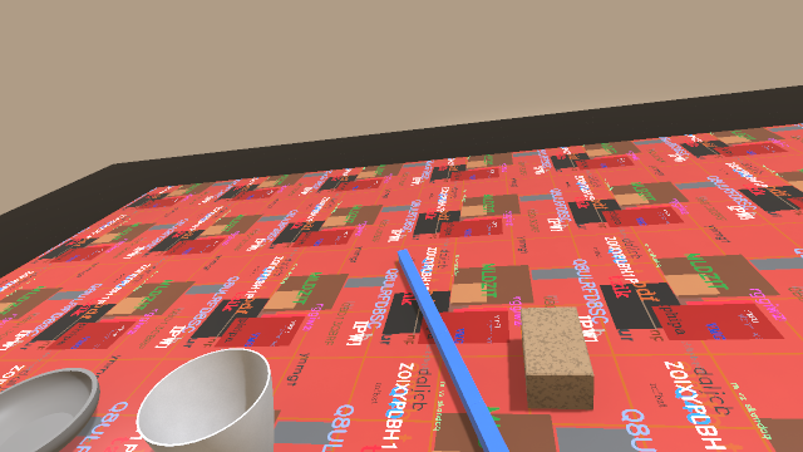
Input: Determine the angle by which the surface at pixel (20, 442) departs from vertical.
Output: approx. 90°
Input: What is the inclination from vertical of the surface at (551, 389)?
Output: approx. 0°
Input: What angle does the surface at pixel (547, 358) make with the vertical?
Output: approx. 90°
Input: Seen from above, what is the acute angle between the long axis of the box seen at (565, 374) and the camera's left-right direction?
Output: approx. 80°
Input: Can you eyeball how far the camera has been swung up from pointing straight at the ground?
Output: approx. 65°
